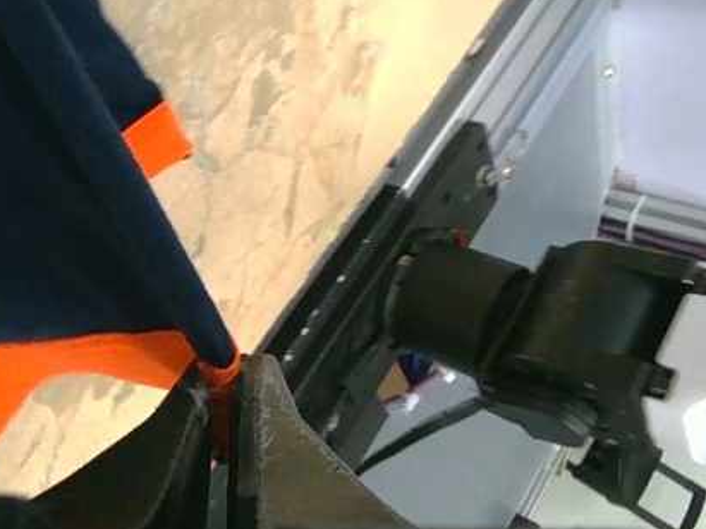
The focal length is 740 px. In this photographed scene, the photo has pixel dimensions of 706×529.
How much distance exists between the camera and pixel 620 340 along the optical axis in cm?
31.7

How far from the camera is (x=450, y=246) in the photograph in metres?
0.39

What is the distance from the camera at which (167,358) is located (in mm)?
158

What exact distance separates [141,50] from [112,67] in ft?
0.10

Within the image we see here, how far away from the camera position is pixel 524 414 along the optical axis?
0.34m

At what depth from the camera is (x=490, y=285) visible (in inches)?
14.45

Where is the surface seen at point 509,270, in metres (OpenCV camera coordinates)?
(0.075, 0.003, 0.372)

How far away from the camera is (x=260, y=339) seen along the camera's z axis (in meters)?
0.34

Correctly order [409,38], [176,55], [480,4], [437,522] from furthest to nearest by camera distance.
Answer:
[437,522]
[480,4]
[409,38]
[176,55]

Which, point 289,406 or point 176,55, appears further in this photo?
point 176,55

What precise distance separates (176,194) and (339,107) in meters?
0.10

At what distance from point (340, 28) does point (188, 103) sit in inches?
3.57

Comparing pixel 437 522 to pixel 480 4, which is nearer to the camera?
pixel 480 4

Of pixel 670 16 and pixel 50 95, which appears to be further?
pixel 670 16

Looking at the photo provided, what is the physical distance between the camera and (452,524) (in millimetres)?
636

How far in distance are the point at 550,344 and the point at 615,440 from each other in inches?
1.96

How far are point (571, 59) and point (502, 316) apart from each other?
0.24 meters

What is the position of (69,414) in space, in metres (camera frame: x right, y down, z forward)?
(-0.101, 0.054, 0.256)

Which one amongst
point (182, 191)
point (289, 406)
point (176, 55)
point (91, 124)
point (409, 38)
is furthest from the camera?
point (409, 38)

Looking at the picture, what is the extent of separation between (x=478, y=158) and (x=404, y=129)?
6.9cm

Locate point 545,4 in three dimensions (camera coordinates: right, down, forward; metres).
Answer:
(0.117, -0.161, 0.464)

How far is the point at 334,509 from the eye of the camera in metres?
0.08

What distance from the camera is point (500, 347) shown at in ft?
1.14
